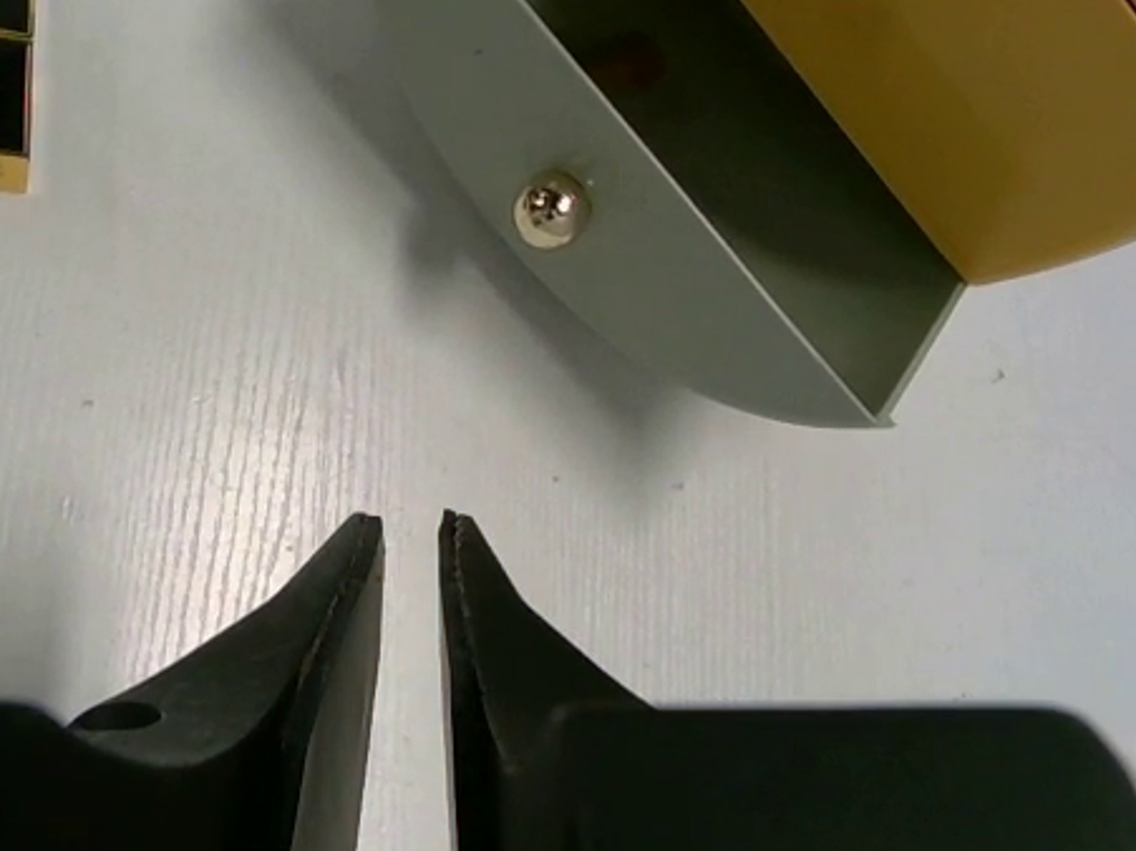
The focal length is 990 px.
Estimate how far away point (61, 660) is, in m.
0.26
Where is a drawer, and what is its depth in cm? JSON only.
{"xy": [991, 69], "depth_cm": 26.2}
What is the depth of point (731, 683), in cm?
35.2
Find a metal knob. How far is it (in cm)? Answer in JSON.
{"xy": [555, 202], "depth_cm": 28.4}
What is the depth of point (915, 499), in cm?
41.5
